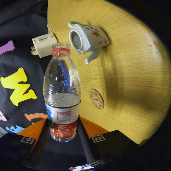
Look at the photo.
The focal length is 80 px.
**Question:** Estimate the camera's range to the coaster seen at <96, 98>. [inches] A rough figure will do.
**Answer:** 14 inches

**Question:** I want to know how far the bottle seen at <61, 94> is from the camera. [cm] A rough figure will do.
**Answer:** 9 centimeters

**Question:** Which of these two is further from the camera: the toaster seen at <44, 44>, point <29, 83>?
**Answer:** Point <29, 83>

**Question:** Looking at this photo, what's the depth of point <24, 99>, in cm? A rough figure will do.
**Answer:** 51 centimeters

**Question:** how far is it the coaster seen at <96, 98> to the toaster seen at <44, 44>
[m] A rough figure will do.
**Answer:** 0.45 meters

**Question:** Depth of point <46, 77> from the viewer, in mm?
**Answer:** 92 millimeters

